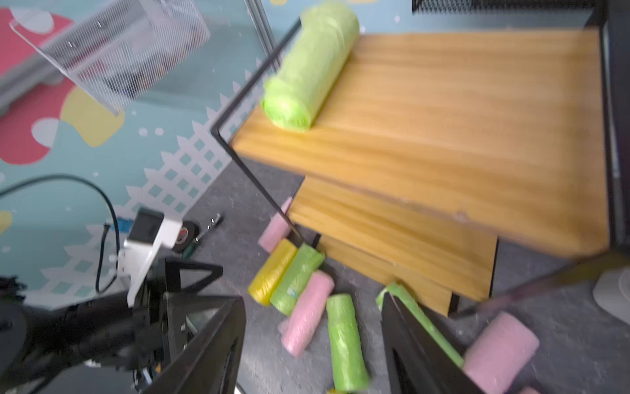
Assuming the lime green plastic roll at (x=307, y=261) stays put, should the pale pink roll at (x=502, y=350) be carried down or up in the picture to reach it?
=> up
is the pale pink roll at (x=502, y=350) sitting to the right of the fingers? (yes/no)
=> Yes
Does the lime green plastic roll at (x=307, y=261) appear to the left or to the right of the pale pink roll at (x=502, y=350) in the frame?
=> left
